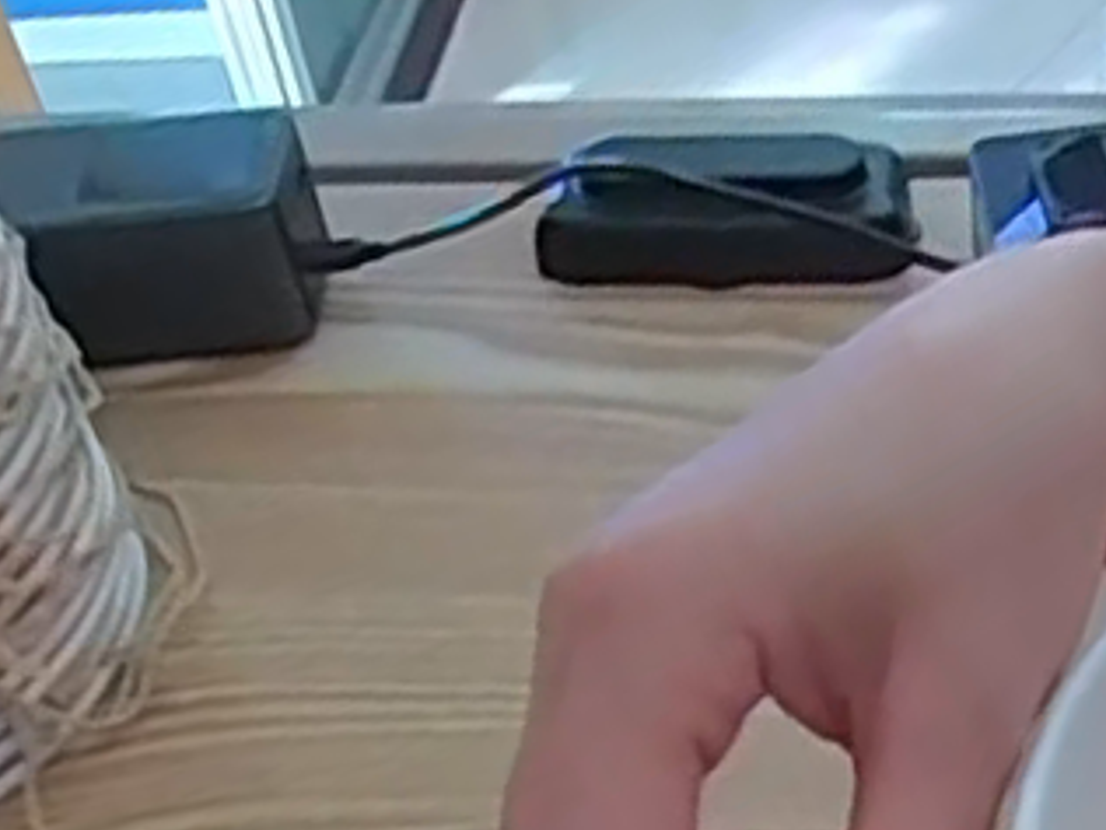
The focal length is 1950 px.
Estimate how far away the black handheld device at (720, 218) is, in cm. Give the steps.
Opposite edges: (537, 218), (914, 210)
Actual size ≈ 11.0 cm
Size in pixels = sqrt((914 - 537)^2 + (218 - 210)^2) = 377 px
Depth = focal length * actual size / size in pixels = 1950 * 11.0 / 377 = 56.9 cm
